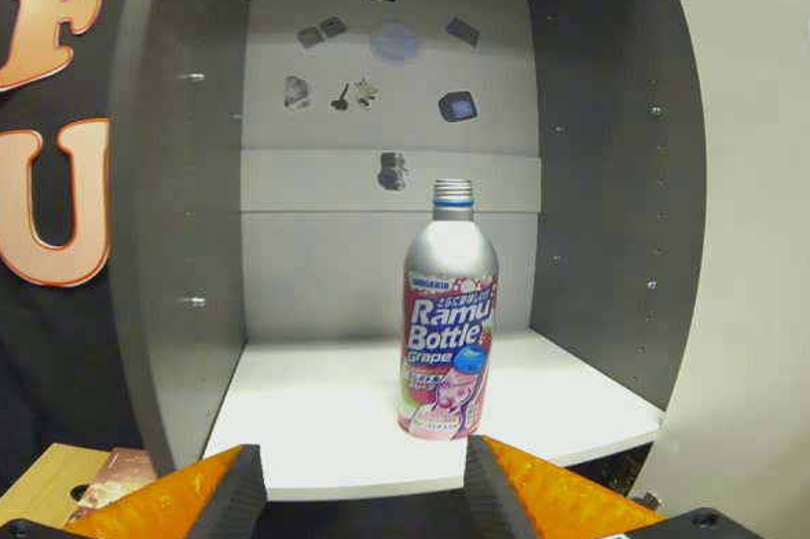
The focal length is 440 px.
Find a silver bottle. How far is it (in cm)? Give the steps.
Pixel: (450, 327)
Opposite edges: (402, 307), (496, 312)
Apparent size = √((496 - 402)² + (312 - 307)²) = 94 px
Real size ≈ 5.9 cm
Depth = focal length · real size / apparent size = 440 · 5.9 / 94 = 27.6 cm
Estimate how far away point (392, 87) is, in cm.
48.2
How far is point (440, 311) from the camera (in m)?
0.26
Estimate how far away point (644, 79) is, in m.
0.29
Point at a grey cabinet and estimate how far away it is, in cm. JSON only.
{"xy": [175, 204], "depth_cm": 23.9}
